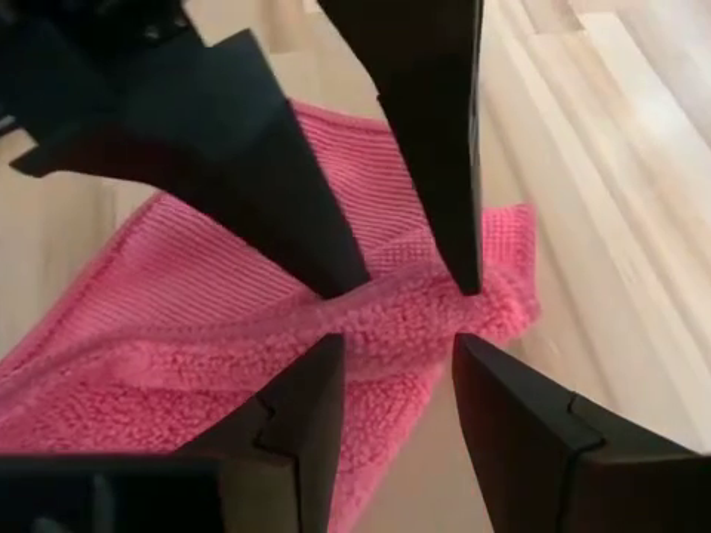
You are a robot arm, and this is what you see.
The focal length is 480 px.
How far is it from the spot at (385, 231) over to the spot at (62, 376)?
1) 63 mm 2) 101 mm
2
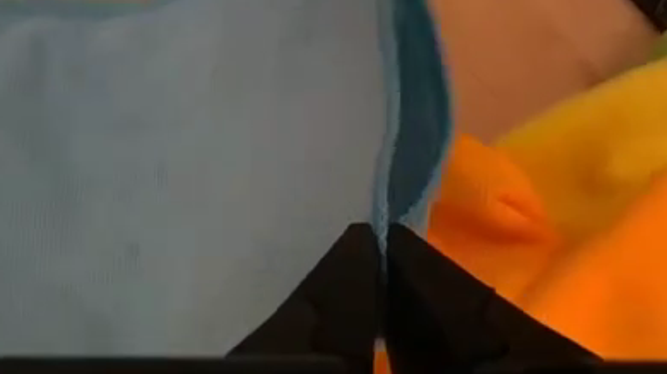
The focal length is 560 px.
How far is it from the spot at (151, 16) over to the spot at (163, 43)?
18 mm
